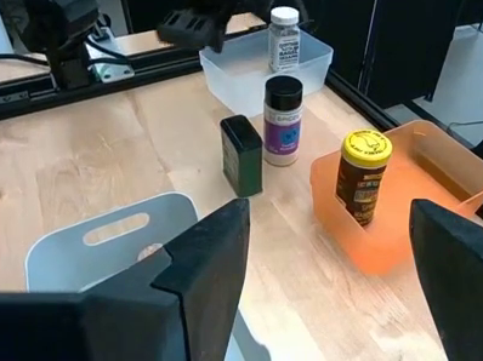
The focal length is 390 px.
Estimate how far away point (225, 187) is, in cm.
48.3
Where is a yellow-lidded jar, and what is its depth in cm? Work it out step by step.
Location: (367, 148)
Opposite edges: (339, 169), (380, 181)
Apparent span = √((380 − 339)² + (181 − 169)²) = 43 px
Actual span ≈ 4.2 cm
Distance from the camera = focal length × actual span / apparent span = 390 × 4.2 / 43 = 38.1 cm
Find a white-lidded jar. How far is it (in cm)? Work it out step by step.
Location: (283, 28)
Opposite edges: (270, 39), (300, 38)
Apparent span = √((300 − 270)² + (39 − 38)²) = 30 px
Actual span ≈ 5.0 cm
Distance from the camera = focal length × actual span / apparent span = 390 × 5.0 / 30 = 65.0 cm
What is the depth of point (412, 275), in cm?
40.6
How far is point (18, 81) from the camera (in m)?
0.59
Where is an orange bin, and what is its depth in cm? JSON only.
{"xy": [437, 172], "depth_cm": 50.0}
